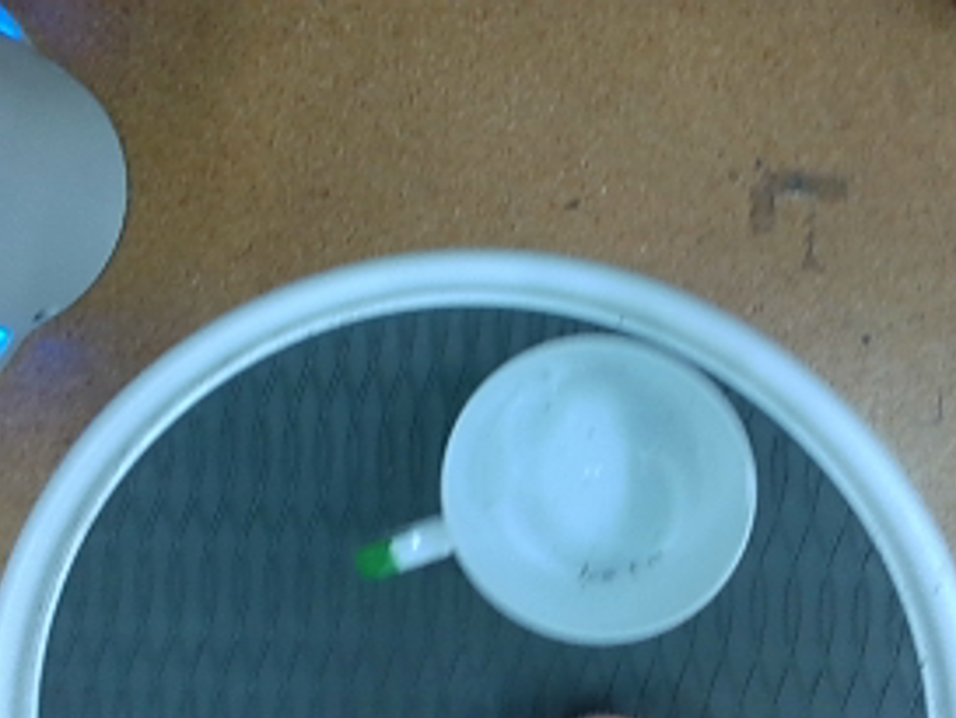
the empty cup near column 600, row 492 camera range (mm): 317
